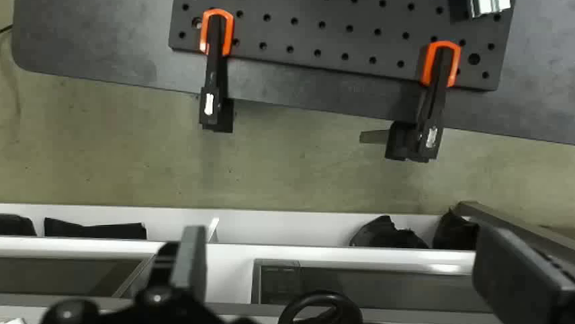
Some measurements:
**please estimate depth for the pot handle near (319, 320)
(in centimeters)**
49

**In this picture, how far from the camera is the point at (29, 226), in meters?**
1.07

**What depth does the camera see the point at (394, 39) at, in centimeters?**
50

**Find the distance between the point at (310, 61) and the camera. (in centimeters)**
50

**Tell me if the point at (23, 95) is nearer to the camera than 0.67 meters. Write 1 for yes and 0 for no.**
0

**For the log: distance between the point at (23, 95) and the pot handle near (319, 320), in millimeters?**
1086

